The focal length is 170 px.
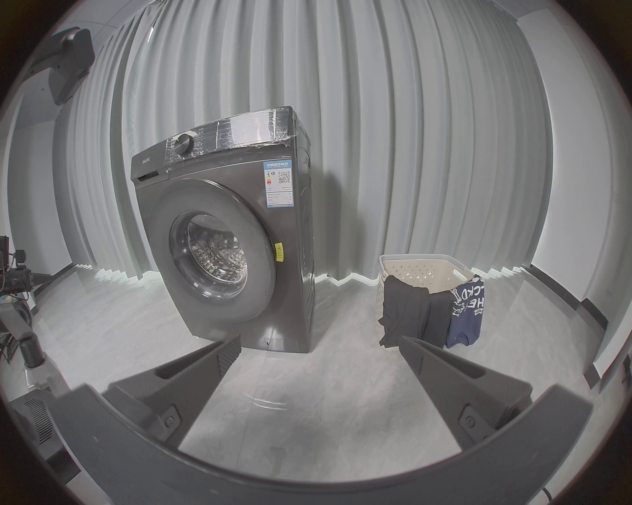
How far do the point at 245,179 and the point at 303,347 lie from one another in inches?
24.33

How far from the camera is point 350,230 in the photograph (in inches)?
39.87

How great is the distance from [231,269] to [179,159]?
37.0 centimetres

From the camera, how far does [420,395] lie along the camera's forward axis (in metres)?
0.441

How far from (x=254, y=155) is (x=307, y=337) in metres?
0.623

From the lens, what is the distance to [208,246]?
21.17 inches

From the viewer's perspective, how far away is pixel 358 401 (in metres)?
0.461

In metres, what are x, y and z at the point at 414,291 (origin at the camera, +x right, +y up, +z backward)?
(0.301, -0.120, -0.472)

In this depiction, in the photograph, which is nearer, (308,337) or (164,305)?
(308,337)

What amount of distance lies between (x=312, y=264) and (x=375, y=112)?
0.865m

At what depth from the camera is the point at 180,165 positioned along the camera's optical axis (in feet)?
1.180

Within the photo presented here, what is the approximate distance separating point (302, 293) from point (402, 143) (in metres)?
0.940

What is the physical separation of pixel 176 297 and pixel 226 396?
0.436 m

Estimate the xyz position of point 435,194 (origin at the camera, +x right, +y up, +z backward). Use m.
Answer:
(0.721, 0.349, -0.874)

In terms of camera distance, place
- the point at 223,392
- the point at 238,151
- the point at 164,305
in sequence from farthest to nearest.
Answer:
the point at 164,305 → the point at 223,392 → the point at 238,151

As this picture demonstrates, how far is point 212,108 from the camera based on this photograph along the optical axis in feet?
2.379

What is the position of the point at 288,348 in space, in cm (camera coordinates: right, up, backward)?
(-11.3, -39.1, -63.3)

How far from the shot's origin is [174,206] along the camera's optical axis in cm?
39.0

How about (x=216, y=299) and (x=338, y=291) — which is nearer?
(x=216, y=299)

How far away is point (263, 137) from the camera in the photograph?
329 millimetres

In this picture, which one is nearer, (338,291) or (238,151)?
(238,151)

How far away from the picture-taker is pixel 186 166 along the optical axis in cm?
36.1

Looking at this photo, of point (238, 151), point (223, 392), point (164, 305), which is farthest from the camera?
point (164, 305)
